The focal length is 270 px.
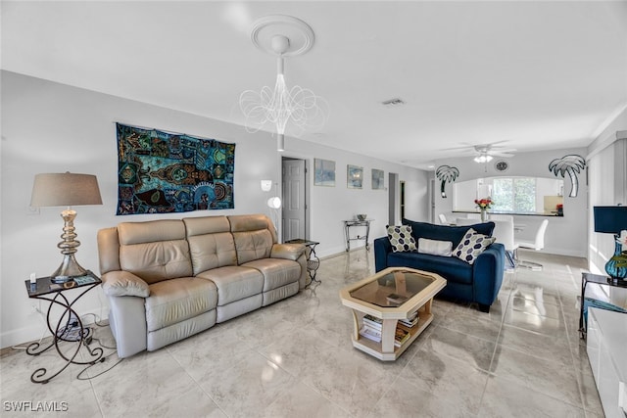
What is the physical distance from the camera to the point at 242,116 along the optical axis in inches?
141

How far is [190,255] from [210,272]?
332mm

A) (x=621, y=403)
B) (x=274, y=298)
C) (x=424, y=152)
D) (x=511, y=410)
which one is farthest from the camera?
(x=424, y=152)

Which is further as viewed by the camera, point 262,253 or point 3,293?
point 262,253

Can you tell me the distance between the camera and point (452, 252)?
138 inches

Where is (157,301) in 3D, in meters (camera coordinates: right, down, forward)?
(-1.33, 0.78, 2.26)

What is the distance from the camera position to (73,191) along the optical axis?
211 centimetres

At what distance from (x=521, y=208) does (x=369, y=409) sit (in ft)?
22.9

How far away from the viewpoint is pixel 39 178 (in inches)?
80.7

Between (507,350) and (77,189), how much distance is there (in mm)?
3769

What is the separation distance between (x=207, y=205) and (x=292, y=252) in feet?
4.38

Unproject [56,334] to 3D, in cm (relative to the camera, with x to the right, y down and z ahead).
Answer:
(-198, 97, 205)

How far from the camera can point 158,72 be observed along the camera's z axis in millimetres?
2350

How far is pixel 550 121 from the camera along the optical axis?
149 inches

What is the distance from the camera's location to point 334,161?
582 cm

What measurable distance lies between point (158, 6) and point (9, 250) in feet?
8.12

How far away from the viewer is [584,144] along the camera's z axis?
209 inches

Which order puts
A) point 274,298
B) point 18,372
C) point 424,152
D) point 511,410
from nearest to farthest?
point 511,410
point 18,372
point 274,298
point 424,152

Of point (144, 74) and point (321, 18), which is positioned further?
point (144, 74)

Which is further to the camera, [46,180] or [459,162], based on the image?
[459,162]

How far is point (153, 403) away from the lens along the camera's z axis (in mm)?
1707

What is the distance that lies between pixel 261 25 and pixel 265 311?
269cm

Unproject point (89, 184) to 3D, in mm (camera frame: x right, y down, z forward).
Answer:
(-1868, -204, 2221)
